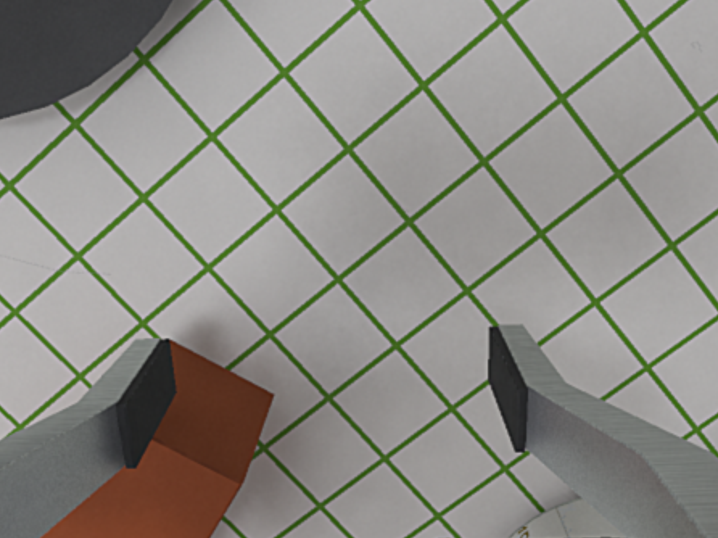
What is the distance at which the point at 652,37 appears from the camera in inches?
6.66

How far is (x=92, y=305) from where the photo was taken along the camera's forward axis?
195 millimetres

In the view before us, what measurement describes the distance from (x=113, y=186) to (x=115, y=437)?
82 millimetres

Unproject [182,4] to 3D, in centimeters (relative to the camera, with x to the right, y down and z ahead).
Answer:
(-4.6, -6.9, 17.1)

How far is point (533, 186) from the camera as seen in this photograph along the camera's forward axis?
18.1 centimetres

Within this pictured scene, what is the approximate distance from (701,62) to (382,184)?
9.0 cm

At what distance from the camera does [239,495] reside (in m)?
0.21

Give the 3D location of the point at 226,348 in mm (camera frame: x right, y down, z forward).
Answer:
(-39, 23, 197)

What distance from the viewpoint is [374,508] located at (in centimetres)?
21.0

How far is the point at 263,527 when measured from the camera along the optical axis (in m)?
0.21

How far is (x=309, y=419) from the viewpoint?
7.98 inches

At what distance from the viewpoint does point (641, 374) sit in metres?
0.20
